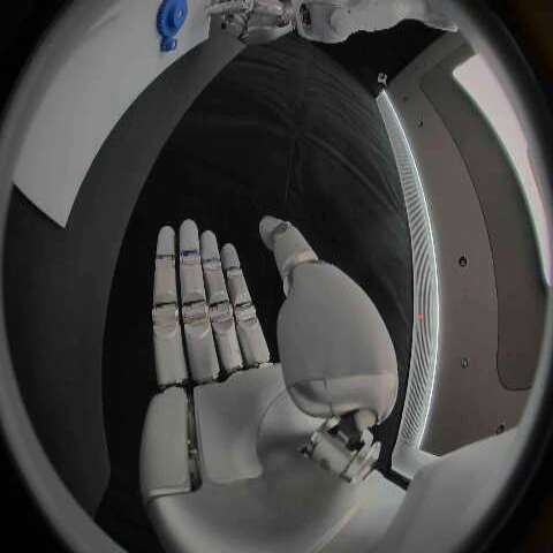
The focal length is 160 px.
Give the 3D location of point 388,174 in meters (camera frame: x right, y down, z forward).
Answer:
(1.184, -0.831, 1.187)

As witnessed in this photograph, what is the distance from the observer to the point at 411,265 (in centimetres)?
111.7

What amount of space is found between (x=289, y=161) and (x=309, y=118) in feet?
1.47

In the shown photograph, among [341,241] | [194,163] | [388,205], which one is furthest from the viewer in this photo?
[388,205]

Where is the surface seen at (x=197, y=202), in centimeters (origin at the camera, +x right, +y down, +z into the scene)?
(-27.3, -21.9, 50.9)

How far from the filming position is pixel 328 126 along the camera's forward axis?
2.953 feet

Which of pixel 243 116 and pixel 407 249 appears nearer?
pixel 243 116

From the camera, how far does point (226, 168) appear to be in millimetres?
567

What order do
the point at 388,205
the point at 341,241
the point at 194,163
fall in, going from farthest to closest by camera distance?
the point at 388,205 > the point at 341,241 > the point at 194,163

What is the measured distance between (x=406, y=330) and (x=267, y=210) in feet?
4.21

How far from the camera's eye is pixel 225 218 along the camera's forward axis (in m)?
0.55

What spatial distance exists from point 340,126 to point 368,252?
34.42 inches

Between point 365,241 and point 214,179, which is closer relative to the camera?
point 214,179

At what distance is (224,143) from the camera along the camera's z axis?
57.4cm

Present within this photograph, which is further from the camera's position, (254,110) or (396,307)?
(396,307)

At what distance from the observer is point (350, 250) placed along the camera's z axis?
2.541 ft

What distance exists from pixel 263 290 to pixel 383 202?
1.16 meters

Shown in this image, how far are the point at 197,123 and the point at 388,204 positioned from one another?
1444mm

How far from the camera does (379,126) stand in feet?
4.61

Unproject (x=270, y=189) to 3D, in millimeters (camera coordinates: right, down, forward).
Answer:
(-9, -301, 633)

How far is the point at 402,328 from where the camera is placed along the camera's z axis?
931mm

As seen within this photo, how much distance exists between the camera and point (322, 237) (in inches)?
27.82

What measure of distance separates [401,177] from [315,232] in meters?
1.70
